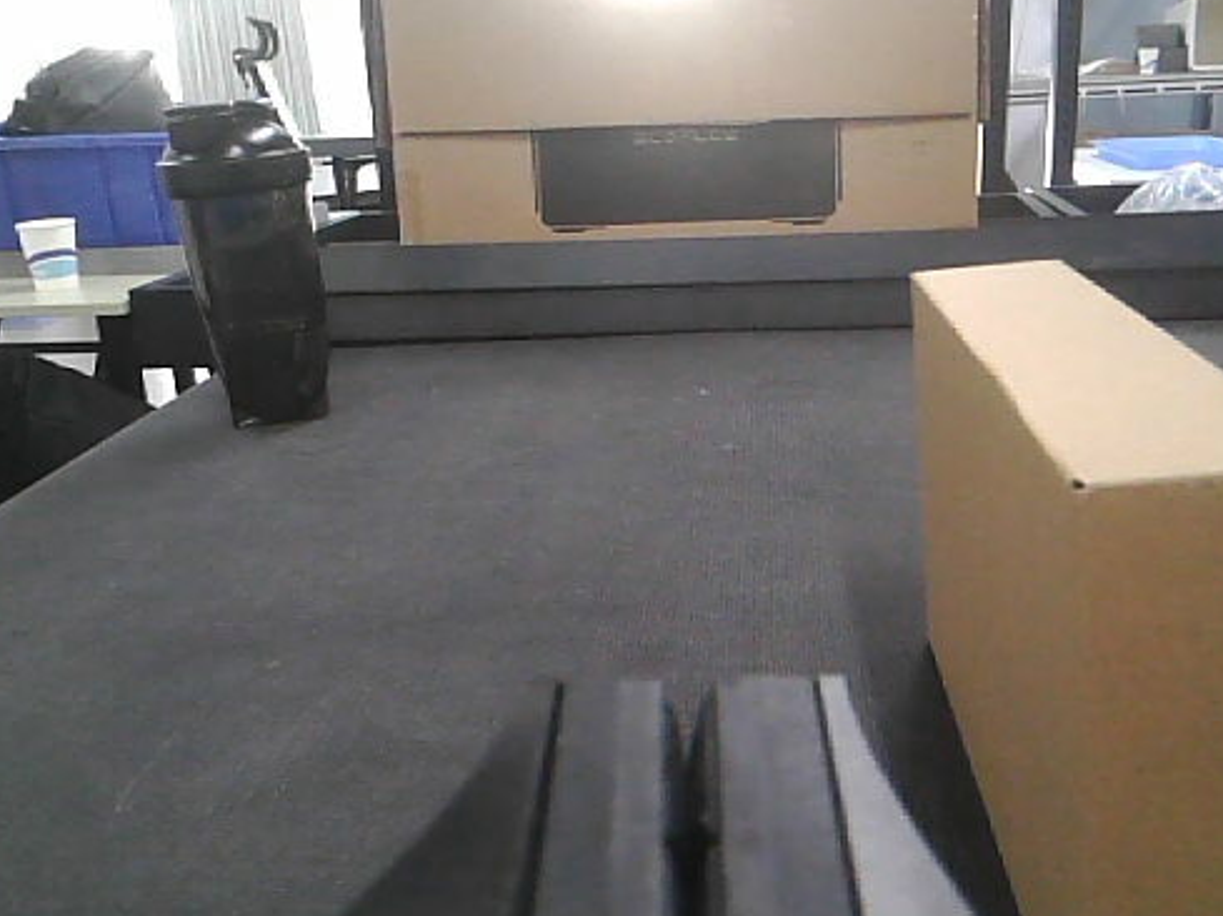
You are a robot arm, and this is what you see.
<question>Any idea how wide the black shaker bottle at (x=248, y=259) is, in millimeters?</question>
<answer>76 mm, roughly.</answer>
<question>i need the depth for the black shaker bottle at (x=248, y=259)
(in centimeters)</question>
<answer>Around 76.4 cm.</answer>
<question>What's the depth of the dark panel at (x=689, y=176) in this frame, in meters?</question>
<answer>0.980 m or so.</answer>
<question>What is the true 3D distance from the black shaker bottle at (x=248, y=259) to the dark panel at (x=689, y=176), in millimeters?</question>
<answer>Just about 363 mm.</answer>
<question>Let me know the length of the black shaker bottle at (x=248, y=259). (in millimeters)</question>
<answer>About 202 mm, I think.</answer>
